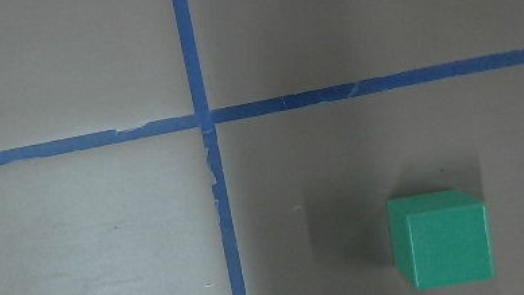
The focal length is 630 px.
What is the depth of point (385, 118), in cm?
42.7
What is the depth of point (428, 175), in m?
0.431
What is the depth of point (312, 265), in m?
0.446
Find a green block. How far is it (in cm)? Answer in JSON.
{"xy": [439, 229], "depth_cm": 38.8}
